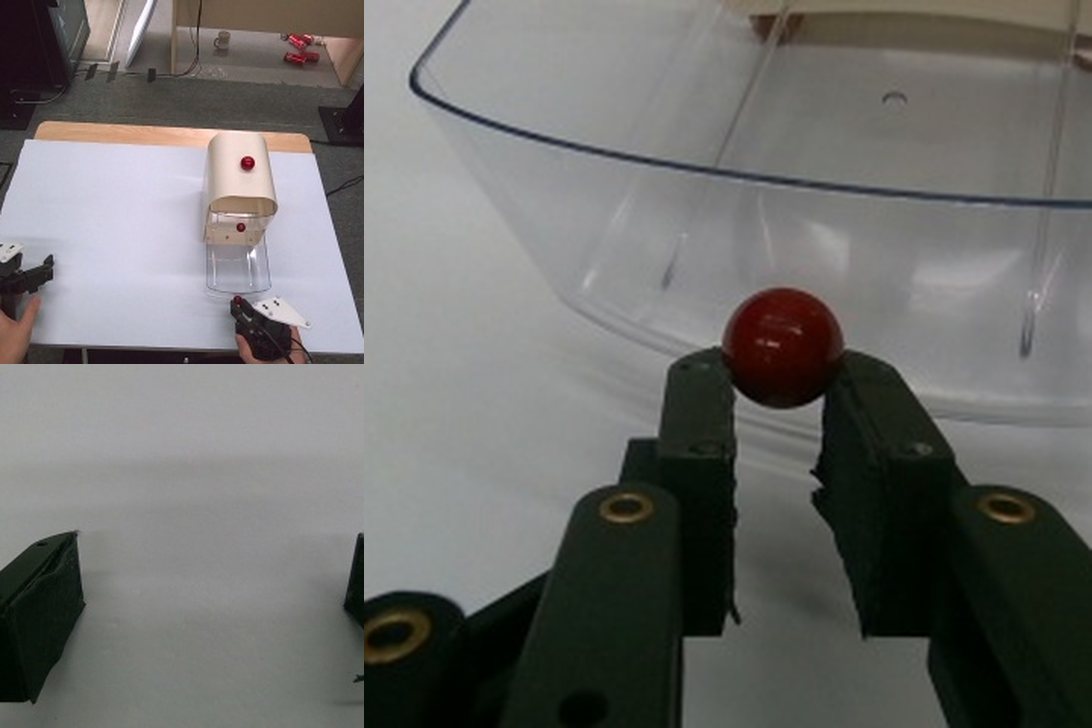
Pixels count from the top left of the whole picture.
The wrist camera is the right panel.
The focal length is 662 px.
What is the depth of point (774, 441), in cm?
14.0
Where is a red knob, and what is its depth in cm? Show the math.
Position in the image: (784, 346)
Endpoints: (723, 349), (842, 349)
Size in the image = 842 - 723 = 119 px
Physical size ~ 1.8 cm
Depth = focal length * physical size / size in the image = 662 * 1.8 / 119 = 10.0 cm
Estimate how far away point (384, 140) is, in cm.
22.1
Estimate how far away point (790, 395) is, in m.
0.098
